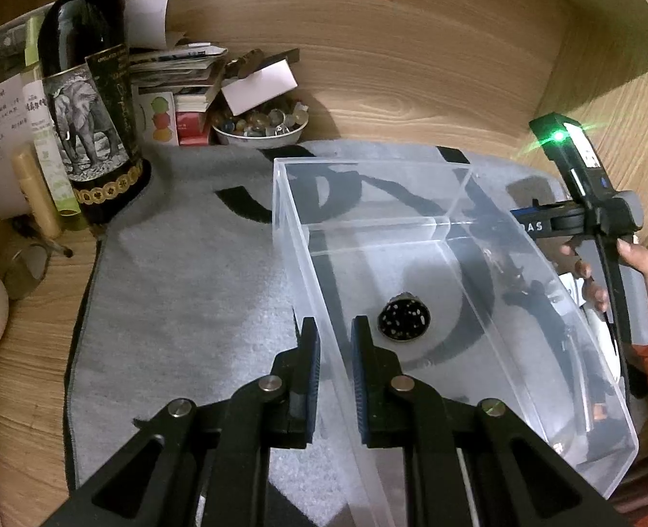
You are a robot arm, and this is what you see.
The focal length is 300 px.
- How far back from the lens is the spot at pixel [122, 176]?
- 0.180 meters
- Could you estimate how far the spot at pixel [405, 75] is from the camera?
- 0.327 meters
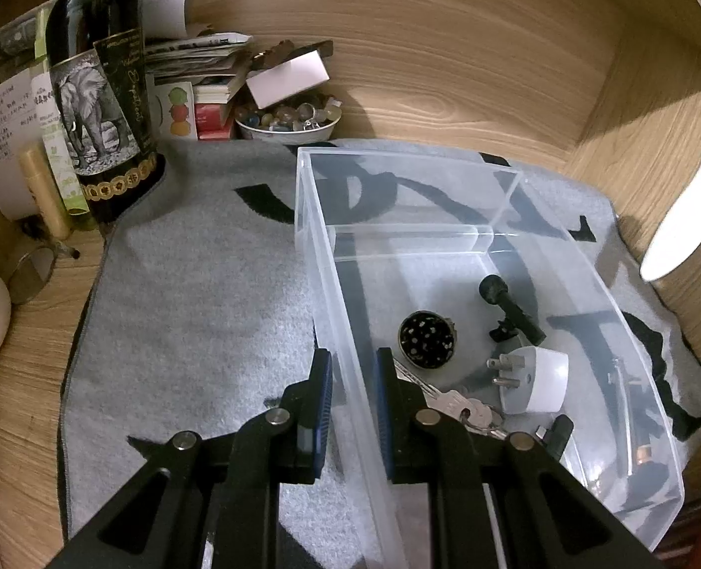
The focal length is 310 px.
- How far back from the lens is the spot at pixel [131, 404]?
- 0.125 meters
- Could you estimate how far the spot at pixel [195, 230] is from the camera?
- 0.200 meters
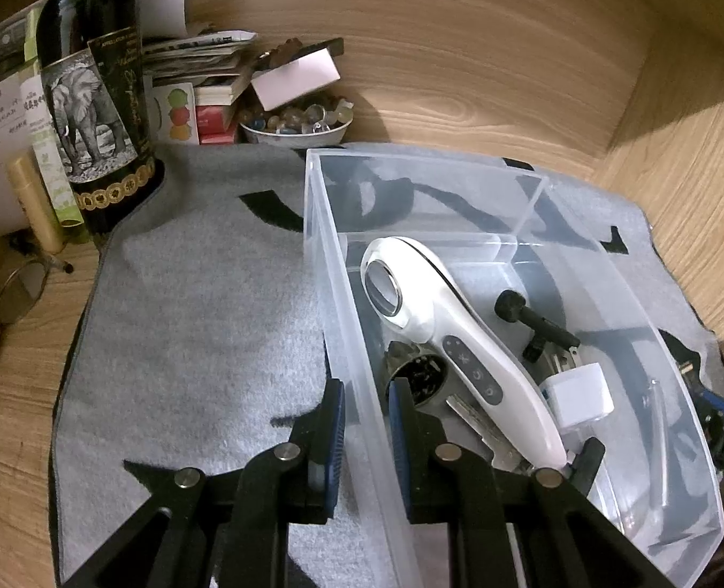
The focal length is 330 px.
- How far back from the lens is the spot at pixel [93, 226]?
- 0.171 meters
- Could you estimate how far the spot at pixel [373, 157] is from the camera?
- 0.161 meters
